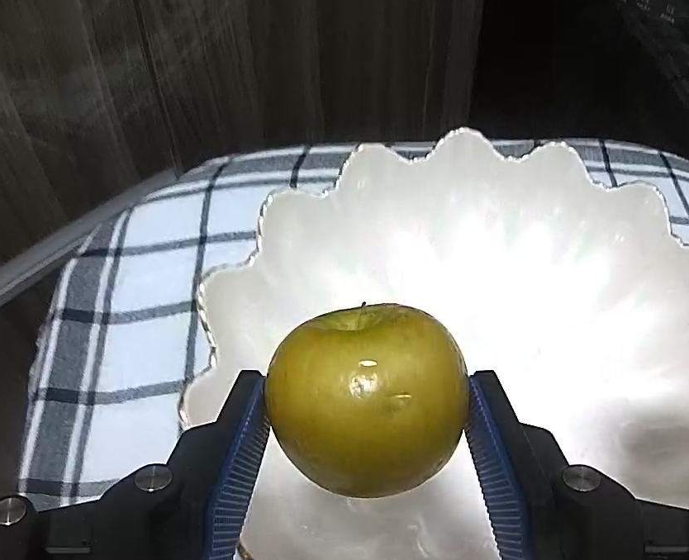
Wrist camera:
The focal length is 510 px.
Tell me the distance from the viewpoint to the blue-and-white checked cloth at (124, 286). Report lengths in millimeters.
311 mm
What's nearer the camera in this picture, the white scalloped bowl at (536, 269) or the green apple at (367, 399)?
the green apple
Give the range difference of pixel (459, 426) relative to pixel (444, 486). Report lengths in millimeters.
-122 mm
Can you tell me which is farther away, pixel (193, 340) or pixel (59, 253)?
pixel (59, 253)
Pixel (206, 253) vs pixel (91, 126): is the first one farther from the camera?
no
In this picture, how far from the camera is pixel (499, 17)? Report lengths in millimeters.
535 mm
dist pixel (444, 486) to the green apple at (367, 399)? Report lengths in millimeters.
157 mm
